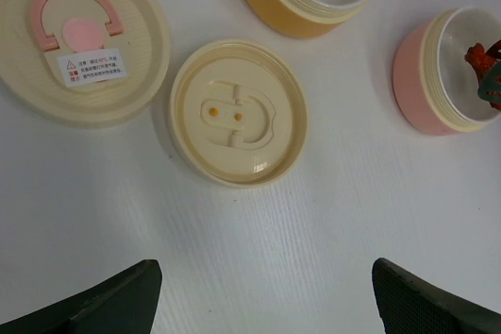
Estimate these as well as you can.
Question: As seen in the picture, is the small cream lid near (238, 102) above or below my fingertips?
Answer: Above

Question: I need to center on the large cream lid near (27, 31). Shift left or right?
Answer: left

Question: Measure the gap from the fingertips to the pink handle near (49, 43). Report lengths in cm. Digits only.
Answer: 20.8

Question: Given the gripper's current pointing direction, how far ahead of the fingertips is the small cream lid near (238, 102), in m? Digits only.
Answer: 0.184

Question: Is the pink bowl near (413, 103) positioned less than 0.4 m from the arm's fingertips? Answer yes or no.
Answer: Yes

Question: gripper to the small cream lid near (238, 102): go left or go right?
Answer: left

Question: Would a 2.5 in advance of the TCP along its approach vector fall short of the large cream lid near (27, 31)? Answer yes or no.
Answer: Yes

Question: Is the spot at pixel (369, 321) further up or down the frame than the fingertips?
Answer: Down

